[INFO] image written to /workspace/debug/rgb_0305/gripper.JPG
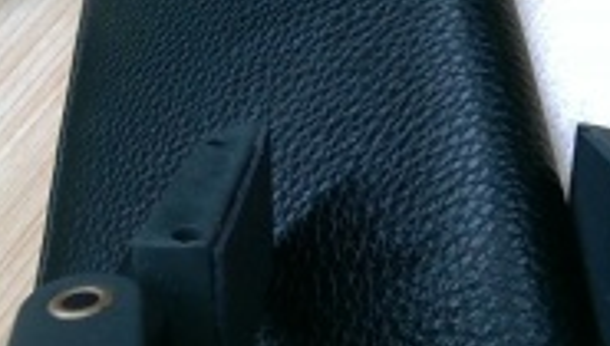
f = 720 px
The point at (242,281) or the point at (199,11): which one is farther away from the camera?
the point at (199,11)

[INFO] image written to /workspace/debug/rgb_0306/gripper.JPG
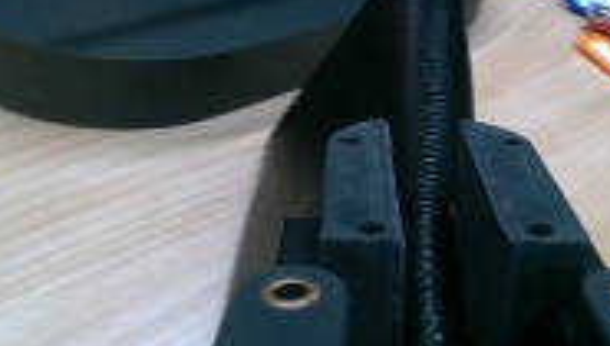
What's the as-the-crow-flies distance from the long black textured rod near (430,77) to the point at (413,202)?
I'd say 5.1 centimeters.

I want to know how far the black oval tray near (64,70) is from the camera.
24.4 centimeters or so.

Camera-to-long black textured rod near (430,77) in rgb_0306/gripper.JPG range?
It's about 15.8 centimeters away.

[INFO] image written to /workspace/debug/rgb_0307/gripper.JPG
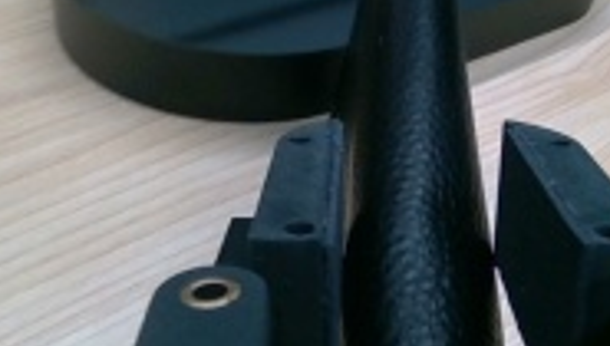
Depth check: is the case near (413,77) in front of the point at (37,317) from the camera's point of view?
yes

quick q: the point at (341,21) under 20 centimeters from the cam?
no

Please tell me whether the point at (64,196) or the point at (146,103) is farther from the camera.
The point at (146,103) is deeper.

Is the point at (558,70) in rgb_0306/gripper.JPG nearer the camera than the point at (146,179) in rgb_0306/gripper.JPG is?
no

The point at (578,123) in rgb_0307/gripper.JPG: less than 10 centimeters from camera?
no

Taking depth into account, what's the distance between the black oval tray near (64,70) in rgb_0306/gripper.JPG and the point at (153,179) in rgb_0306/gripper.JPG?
It's about 4.7 centimeters.

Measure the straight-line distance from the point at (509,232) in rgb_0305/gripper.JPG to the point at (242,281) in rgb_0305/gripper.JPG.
roughly 3.3 centimeters

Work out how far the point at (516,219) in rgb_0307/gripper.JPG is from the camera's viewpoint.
Somewhere near 9.3 centimeters.

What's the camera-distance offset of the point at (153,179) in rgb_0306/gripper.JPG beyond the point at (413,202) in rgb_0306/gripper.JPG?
13.1 centimeters farther.

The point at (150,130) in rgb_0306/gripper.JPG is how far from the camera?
The camera is 26.5 centimeters from the point at (150,130) in rgb_0306/gripper.JPG.

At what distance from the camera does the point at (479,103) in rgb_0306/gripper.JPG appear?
The camera is 32.1 centimeters from the point at (479,103) in rgb_0306/gripper.JPG.

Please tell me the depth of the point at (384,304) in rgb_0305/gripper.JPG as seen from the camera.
The point at (384,304) in rgb_0305/gripper.JPG sits about 9.1 centimeters away.

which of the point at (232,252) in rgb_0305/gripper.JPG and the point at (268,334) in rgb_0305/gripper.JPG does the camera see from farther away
I'd go with the point at (268,334) in rgb_0305/gripper.JPG.

